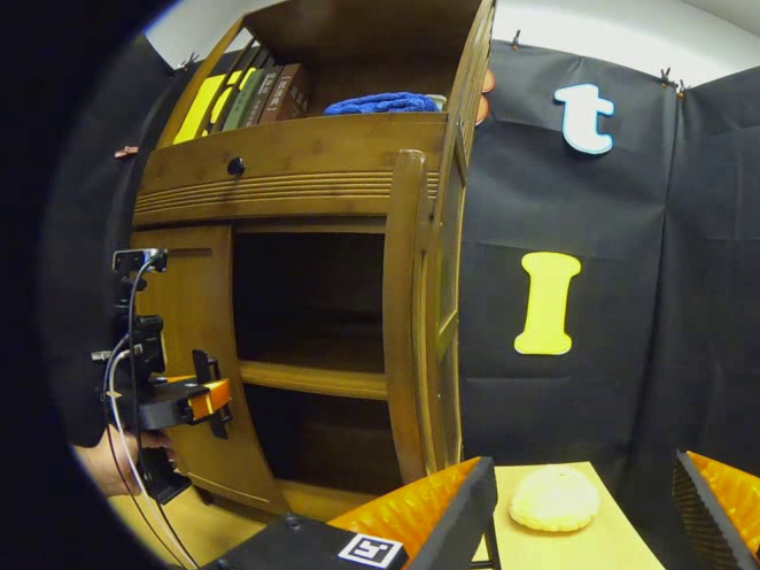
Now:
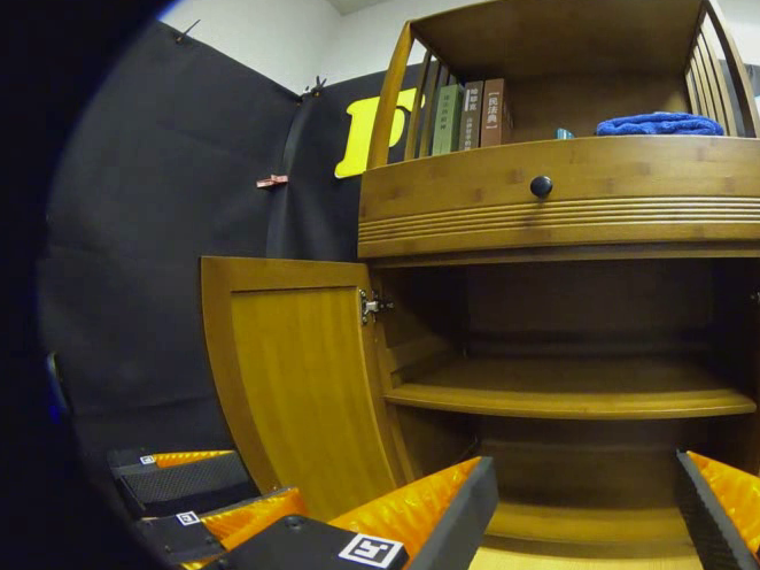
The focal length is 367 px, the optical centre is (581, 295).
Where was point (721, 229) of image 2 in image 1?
[369, 203]
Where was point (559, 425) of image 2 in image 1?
[317, 407]
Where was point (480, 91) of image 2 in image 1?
[277, 75]
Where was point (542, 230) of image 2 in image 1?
[232, 204]
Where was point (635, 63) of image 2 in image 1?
[428, 48]
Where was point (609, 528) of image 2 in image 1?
[338, 510]
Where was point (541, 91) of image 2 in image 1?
[346, 74]
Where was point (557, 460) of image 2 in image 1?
[316, 441]
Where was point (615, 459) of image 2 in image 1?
[369, 445]
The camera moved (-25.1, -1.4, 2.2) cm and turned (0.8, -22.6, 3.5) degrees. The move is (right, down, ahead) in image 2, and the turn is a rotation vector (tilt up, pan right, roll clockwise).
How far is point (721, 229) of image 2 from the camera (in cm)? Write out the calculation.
In image 1: (369, 203)
Lens distortion: too large to triangulate
Estimated depth ≈ 39.5 cm
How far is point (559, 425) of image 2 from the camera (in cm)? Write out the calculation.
In image 1: (317, 407)
Lens distortion: too large to triangulate
Estimated depth ≈ 83.4 cm
